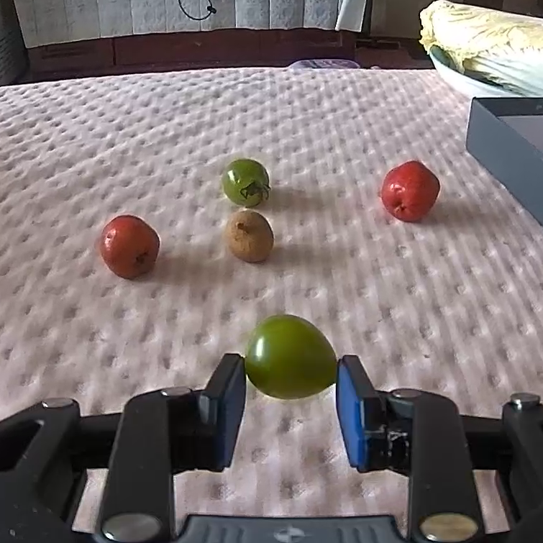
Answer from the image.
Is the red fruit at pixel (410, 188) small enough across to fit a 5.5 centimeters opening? yes
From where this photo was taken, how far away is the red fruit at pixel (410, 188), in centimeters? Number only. 30.4
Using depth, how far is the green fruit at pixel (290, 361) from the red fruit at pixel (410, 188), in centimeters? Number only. 18.0
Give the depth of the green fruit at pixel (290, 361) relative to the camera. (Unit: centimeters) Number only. 15.1
